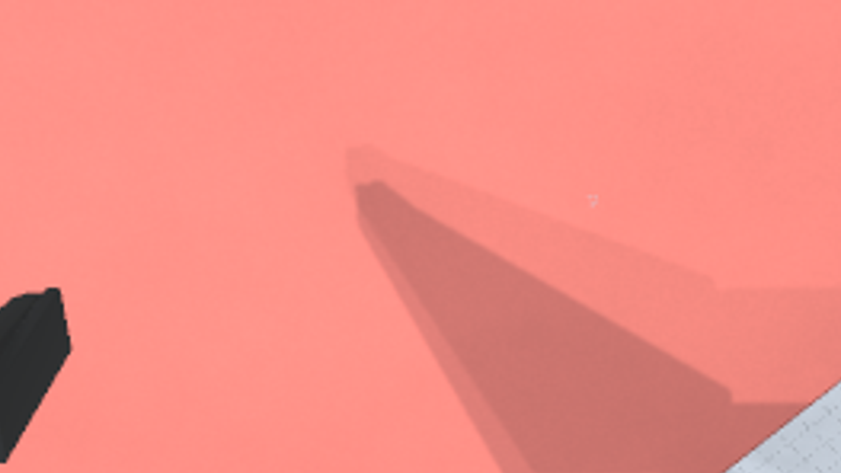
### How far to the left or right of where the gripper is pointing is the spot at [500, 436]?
left: 0.017 meters

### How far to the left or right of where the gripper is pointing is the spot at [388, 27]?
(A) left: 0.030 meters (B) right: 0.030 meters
A

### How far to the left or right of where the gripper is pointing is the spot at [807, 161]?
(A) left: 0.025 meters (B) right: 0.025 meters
B

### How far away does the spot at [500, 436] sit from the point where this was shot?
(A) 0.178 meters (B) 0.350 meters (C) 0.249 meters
A

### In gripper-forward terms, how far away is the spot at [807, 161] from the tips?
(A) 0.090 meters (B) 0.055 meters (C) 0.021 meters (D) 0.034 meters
B

